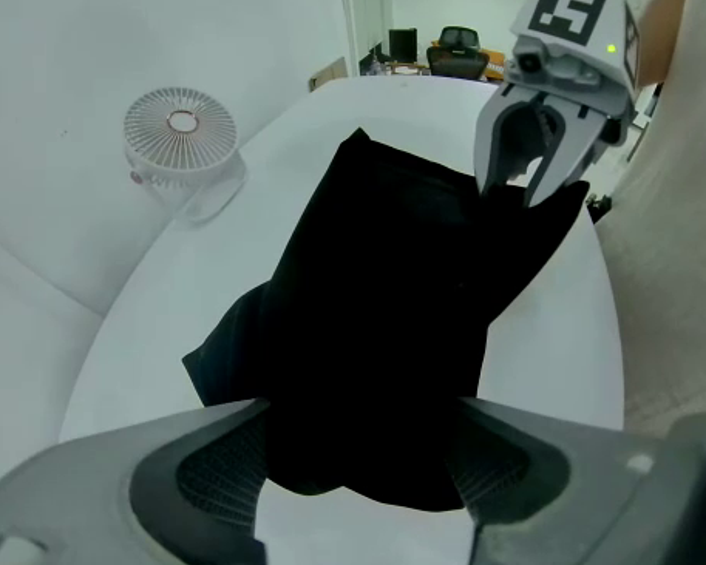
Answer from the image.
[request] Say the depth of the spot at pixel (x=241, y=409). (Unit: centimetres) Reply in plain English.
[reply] Along the camera's viewing axis, the spot at pixel (x=241, y=409) is 7.1 cm out.
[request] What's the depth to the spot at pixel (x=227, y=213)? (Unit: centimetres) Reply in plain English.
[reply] The spot at pixel (x=227, y=213) has a depth from the camera of 30.1 cm.
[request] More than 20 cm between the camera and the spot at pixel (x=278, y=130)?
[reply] Yes.
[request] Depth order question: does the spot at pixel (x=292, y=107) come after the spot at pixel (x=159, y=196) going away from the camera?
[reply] Yes.
